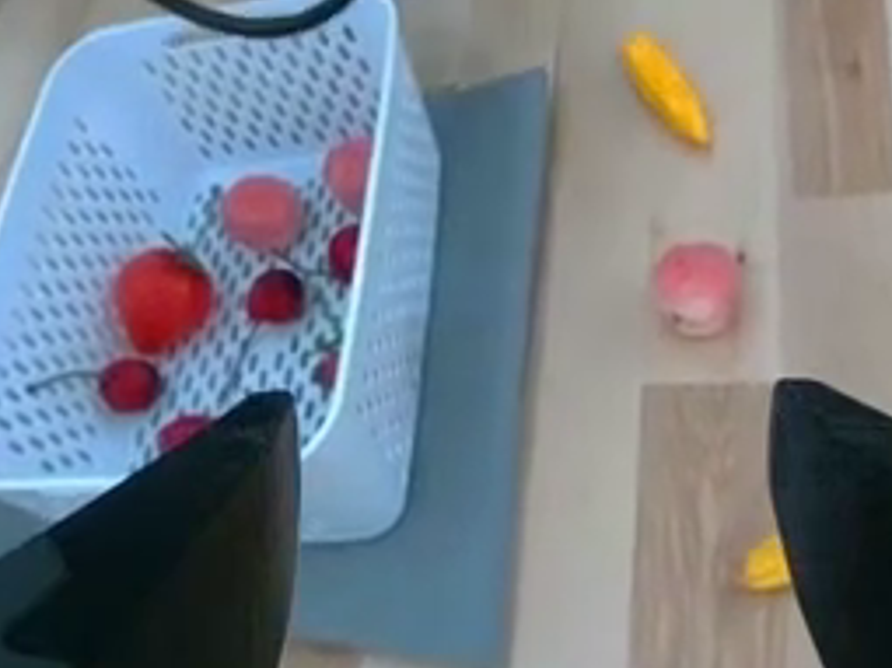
Query: What 3D move in camera directions (left/right, up/down, forward/back) takes the strawberry @ (159, 292) to the position of the small dark red round fruit @ (127, 382)? Give it in inches.
Result: 0.5 left, 1.4 down and 0.1 back
Query: Does the strawberry @ (159, 292) span more than 4 inches in width?
Result: No
